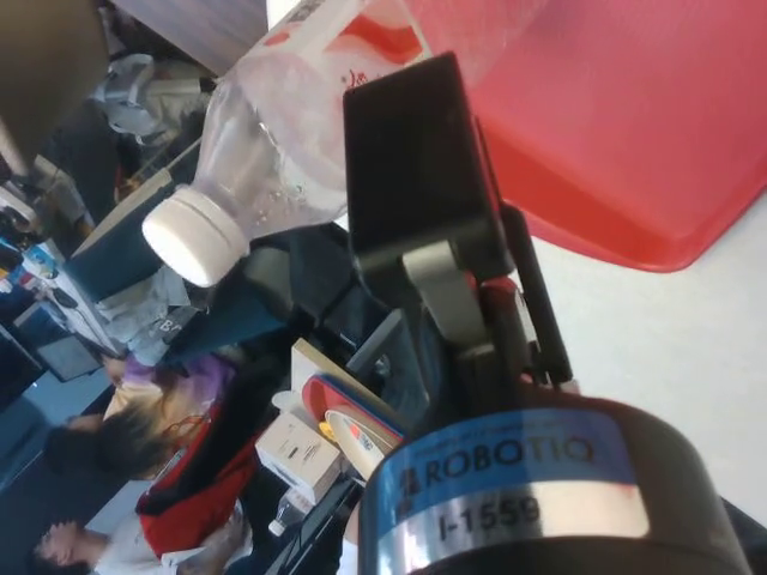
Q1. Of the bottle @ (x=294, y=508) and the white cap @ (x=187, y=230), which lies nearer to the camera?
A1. white cap

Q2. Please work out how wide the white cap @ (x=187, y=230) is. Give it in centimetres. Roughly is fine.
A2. 3

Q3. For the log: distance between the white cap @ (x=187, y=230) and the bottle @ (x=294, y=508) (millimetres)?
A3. 1465

